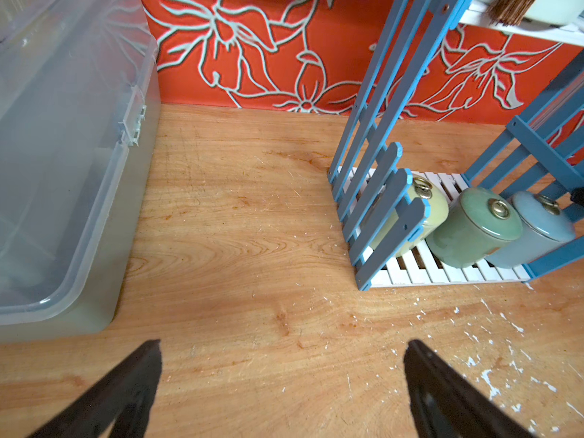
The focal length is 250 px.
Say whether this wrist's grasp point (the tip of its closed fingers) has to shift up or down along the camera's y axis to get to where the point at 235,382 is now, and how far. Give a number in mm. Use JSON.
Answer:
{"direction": "down", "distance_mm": 113}

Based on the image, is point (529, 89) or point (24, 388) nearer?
point (24, 388)

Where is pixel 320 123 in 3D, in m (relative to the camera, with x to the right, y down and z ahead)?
(0.063, -0.203, 0.553)

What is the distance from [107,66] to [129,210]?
0.149m

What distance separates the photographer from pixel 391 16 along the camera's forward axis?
10.40 inches

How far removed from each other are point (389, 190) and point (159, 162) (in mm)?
359

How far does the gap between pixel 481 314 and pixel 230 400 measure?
13.88 inches

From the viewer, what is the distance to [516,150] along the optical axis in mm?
417

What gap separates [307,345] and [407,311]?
0.148 metres

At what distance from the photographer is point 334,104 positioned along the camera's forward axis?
0.594 m

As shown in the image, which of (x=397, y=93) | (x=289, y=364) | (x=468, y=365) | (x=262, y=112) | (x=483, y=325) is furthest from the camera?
(x=262, y=112)

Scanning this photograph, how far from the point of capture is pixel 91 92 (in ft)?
0.712

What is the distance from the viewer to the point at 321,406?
265 millimetres

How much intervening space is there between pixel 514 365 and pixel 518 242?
0.153 metres

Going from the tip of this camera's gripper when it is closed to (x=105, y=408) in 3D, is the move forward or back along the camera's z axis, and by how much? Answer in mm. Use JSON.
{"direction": "back", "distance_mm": 29}

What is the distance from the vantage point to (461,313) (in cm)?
36.0

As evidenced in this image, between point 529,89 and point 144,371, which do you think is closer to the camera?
point 144,371

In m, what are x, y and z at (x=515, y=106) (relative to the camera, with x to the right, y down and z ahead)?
(0.630, -0.300, 0.717)

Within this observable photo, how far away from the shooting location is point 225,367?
0.265 meters

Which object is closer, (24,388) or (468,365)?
(24,388)

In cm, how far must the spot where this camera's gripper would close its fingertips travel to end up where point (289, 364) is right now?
21.1

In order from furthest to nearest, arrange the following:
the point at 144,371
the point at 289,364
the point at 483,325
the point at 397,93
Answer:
the point at 483,325, the point at 289,364, the point at 397,93, the point at 144,371

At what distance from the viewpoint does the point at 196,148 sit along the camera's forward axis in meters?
0.433

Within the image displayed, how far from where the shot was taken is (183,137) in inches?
17.37

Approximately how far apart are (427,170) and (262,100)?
386mm

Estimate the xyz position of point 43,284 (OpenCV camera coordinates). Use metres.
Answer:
(-0.171, 0.042, 0.160)

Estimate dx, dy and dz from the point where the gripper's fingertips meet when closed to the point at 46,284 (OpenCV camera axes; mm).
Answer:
(-166, -5, 66)
